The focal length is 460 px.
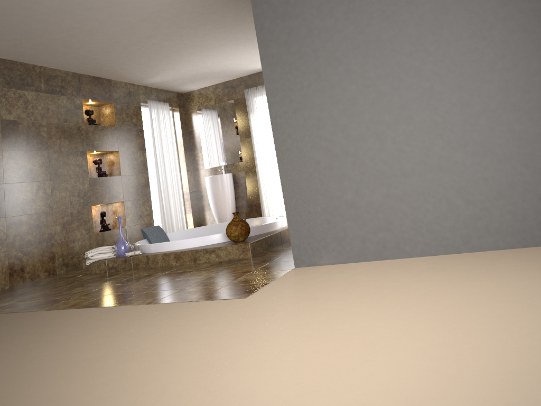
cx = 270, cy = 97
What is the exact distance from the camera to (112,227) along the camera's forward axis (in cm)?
646

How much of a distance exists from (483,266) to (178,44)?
4360mm

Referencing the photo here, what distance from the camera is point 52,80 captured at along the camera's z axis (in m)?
5.79

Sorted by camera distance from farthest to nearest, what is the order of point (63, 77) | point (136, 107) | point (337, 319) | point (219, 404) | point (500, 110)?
point (136, 107) > point (63, 77) > point (500, 110) > point (337, 319) > point (219, 404)

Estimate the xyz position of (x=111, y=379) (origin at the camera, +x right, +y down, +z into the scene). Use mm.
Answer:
(-565, 999, 1619)

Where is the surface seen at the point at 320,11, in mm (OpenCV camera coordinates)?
(359, -622, 3281)

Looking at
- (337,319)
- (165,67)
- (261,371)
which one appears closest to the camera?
(261,371)

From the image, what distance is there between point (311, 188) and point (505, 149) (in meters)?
1.24

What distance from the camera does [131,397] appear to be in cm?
144

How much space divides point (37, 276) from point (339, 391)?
15.8ft

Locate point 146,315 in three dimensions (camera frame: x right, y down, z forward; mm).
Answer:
(-680, 1190, 2494)

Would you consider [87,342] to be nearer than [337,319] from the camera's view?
No

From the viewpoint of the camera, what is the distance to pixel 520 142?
2.66 m

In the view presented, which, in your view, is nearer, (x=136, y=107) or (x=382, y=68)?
(x=382, y=68)

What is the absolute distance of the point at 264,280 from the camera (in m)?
2.89

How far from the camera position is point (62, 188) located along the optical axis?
18.3ft

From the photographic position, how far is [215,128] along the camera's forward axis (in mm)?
8003

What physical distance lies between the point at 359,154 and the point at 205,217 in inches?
213

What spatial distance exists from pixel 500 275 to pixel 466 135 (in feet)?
2.98

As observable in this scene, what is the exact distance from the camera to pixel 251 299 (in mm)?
2464

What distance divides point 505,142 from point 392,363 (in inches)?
69.2

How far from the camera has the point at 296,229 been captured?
10.4 ft

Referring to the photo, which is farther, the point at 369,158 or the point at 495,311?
the point at 369,158
